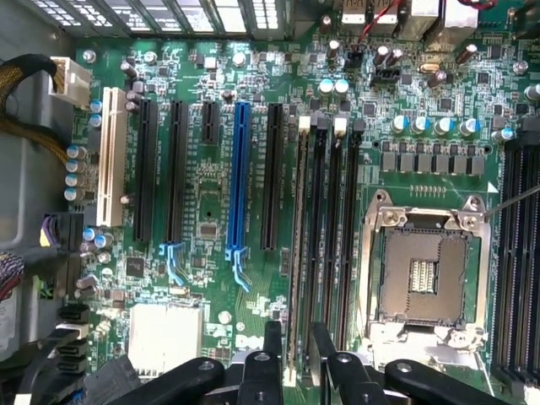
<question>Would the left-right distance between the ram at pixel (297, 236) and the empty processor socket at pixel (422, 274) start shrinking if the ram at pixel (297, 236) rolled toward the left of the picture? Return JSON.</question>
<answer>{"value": "no"}</answer>
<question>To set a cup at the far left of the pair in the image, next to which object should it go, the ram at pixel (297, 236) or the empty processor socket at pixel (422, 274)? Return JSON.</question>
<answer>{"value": "the ram"}</answer>
